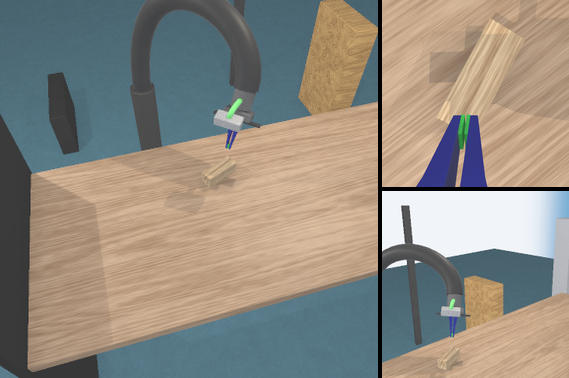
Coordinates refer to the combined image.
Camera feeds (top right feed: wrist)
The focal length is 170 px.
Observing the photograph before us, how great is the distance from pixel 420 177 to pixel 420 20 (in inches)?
6.46

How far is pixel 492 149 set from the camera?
7.47 inches

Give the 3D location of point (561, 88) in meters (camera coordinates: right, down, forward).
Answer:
(0.099, -0.006, 0.193)

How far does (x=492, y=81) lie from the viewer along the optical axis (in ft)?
0.495

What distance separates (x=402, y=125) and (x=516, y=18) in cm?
16.7

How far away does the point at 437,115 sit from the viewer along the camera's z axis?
0.149 meters

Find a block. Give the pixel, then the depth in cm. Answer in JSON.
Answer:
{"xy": [482, 73], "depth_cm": 15.0}

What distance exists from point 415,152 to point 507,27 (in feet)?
0.546

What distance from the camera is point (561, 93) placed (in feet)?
0.633

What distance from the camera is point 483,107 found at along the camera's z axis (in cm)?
15.1

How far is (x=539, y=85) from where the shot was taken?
19.1 centimetres

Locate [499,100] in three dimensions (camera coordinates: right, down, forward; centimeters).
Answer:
(2.7, 0.8, 18.9)

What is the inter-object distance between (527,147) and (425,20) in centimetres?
17.6

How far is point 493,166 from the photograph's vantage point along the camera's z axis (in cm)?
19.0

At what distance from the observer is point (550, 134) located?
193mm
